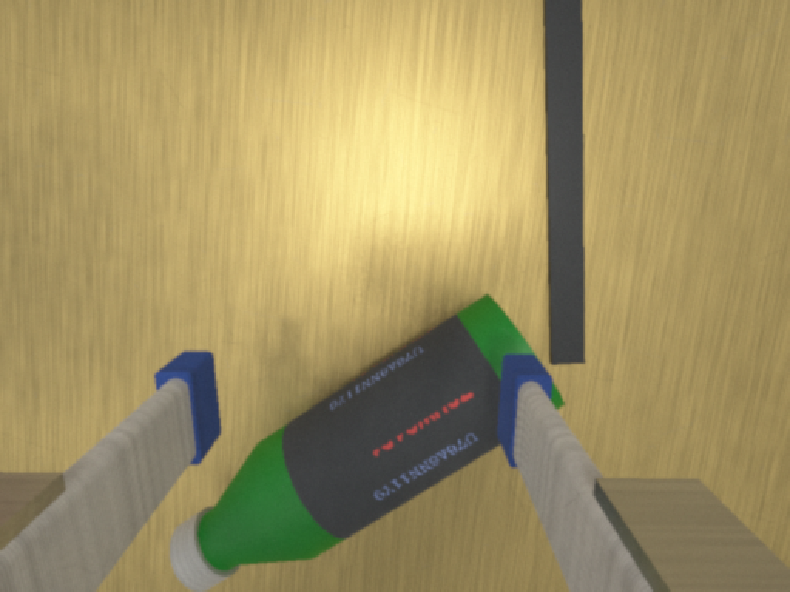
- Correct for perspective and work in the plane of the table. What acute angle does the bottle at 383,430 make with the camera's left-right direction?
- 34 degrees
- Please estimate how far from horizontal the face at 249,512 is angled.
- 34 degrees
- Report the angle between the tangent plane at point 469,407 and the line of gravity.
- 86 degrees
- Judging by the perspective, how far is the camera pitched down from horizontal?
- 82 degrees
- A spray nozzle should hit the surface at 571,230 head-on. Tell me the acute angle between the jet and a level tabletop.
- 90 degrees
